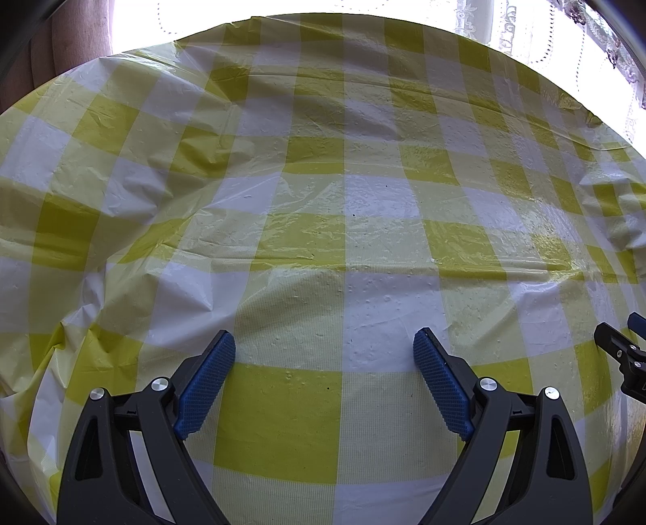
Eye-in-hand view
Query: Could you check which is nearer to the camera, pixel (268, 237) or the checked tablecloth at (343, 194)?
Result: pixel (268, 237)
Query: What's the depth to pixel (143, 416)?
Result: Approximately 1.9in.
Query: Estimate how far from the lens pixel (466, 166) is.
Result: I'd estimate 8.7in.
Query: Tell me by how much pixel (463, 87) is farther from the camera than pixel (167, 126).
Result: My estimate is 2.3in.
